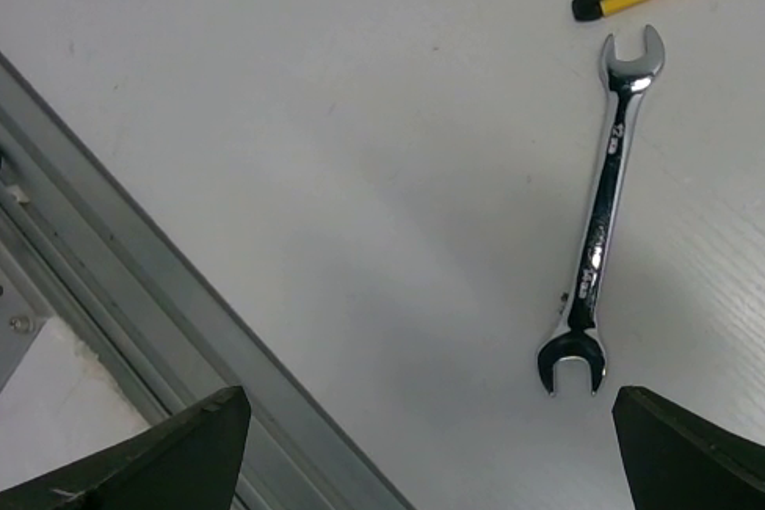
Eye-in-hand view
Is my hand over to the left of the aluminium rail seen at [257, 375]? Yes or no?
no
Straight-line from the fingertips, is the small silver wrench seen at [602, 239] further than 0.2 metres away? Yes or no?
no
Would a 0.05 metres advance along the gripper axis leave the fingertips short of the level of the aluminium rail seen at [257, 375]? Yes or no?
yes
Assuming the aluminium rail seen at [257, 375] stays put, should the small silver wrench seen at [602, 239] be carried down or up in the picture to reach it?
down
